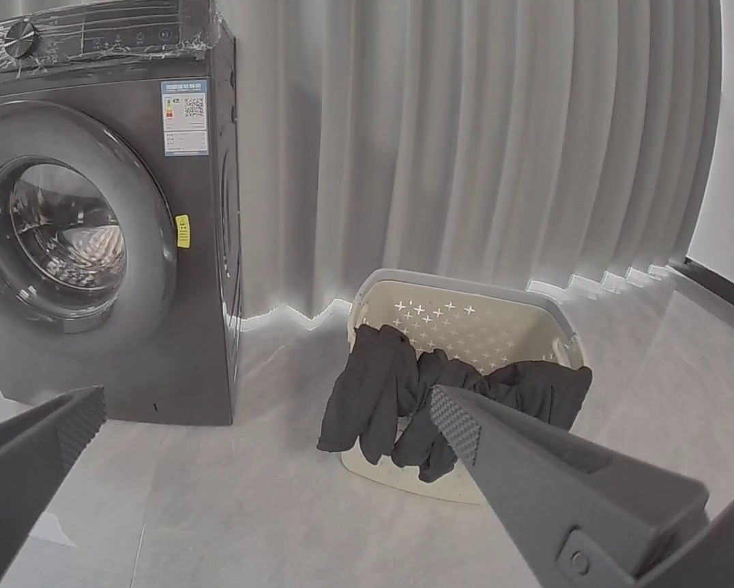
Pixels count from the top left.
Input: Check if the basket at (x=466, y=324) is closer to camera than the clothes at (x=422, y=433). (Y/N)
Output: N
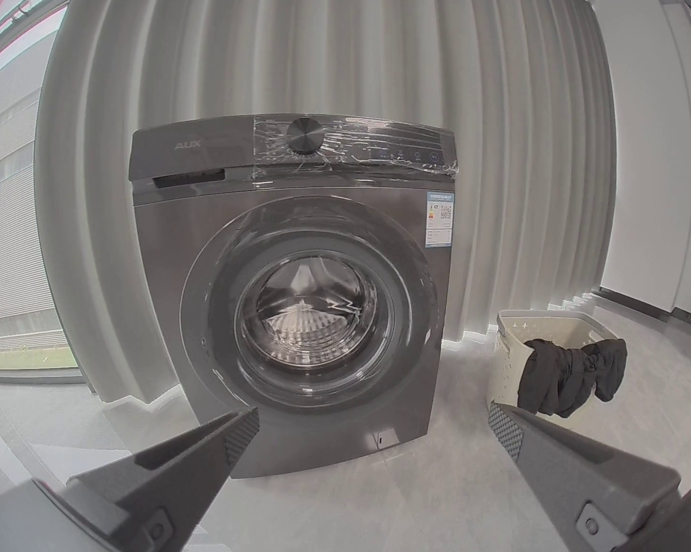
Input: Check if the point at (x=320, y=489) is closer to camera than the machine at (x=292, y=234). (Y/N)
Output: N
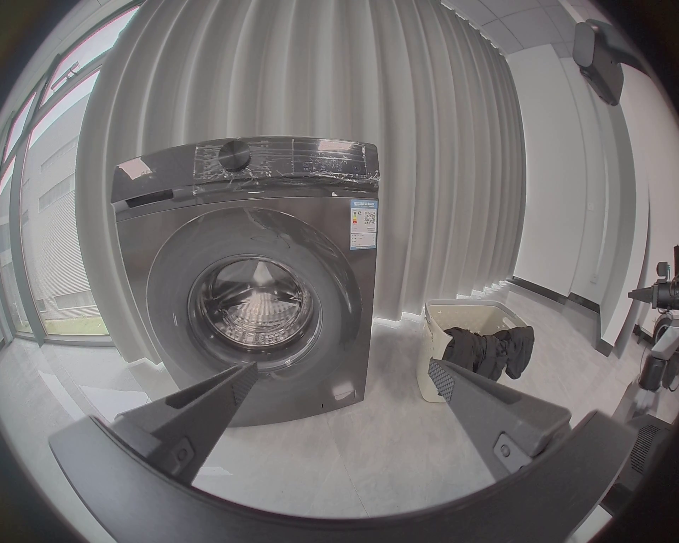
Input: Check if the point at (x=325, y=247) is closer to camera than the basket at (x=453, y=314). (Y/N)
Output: Y
